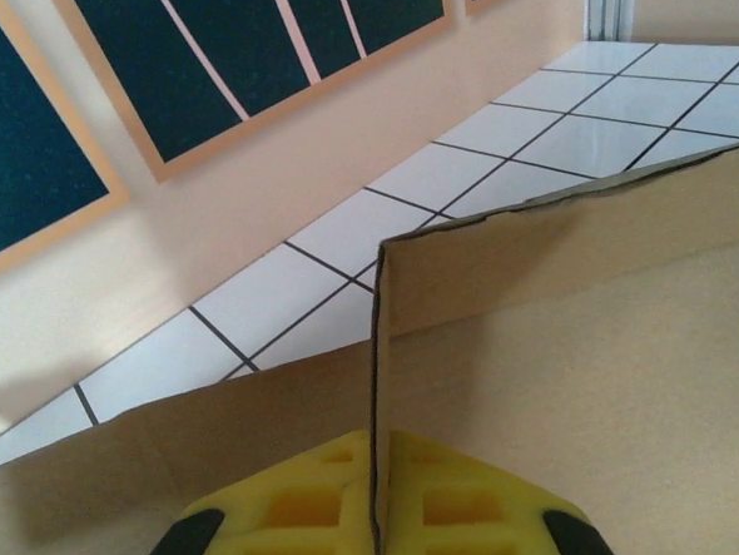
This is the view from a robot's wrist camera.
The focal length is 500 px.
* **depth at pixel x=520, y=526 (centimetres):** 6
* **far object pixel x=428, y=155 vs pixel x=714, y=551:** pixel x=428, y=155
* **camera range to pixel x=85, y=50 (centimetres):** 30
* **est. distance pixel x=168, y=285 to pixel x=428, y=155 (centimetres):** 28
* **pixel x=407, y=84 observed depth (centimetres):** 48
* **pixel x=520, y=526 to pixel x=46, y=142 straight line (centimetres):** 35
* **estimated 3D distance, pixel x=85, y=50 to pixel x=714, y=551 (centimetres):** 40
